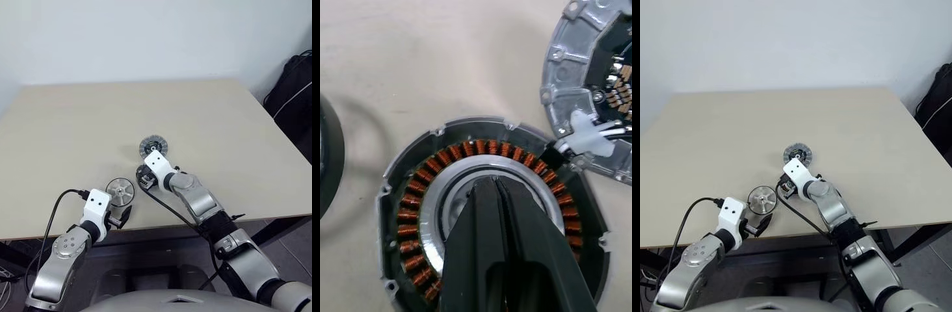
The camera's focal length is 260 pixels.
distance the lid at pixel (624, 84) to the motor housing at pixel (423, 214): 96 millimetres
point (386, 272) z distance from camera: 85 millimetres
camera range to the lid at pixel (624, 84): 106 millimetres
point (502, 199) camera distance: 80 millimetres
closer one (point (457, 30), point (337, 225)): point (337, 225)
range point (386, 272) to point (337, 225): 45 millimetres
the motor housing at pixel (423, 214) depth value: 101 millimetres
